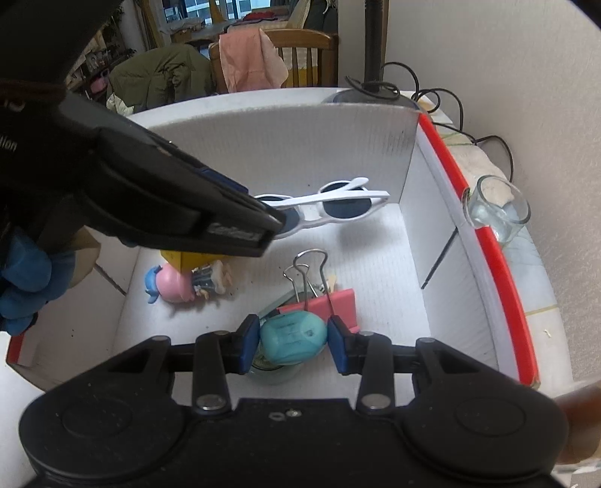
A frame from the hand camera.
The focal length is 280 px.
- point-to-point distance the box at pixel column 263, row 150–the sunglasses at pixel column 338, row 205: 0.09m.
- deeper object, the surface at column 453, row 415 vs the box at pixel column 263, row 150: The box at pixel column 263, row 150.
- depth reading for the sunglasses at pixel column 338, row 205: 0.20m.
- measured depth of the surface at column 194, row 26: 2.36m.
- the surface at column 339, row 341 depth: 0.11m.
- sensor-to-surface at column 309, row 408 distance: 0.06m.
